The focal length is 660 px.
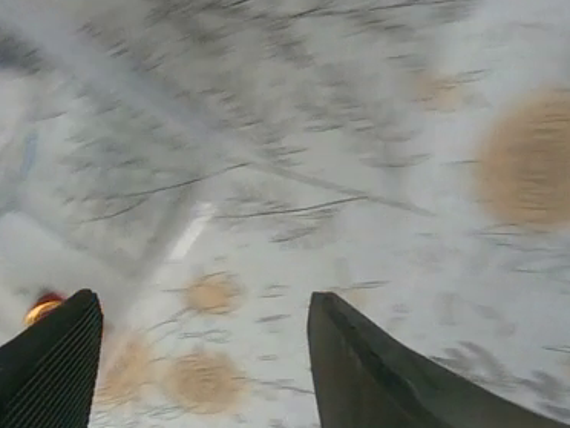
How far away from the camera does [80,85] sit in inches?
8.36

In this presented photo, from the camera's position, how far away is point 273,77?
0.695 ft

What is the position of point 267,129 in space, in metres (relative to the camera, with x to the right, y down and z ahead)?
(-0.007, -0.027, 0.217)

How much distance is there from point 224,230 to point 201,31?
67mm

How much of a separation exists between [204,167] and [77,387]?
0.111 meters

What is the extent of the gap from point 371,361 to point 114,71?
145mm

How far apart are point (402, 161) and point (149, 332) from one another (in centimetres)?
10.9

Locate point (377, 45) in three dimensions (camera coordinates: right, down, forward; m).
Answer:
(0.028, -0.052, 0.208)

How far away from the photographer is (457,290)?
23.6 centimetres

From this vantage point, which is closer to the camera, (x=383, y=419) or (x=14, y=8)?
(x=383, y=419)

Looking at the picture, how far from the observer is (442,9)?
0.205m

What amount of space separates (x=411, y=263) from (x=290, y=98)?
70 mm

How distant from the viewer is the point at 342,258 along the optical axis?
23.2cm

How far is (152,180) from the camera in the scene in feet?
0.732

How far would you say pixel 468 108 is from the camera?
0.704 feet

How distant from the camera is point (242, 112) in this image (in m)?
0.216

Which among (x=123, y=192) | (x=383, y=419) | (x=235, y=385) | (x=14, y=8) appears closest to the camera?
(x=383, y=419)

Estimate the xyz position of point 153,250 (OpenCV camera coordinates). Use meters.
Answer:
(-0.047, 0.013, 0.232)

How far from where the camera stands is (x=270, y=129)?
0.713 ft

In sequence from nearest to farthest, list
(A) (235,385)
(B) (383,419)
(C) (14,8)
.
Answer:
(B) (383,419)
(C) (14,8)
(A) (235,385)

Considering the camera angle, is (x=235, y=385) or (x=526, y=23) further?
(x=235, y=385)

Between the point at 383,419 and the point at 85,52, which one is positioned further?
the point at 85,52

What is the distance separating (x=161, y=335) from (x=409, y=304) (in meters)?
0.090
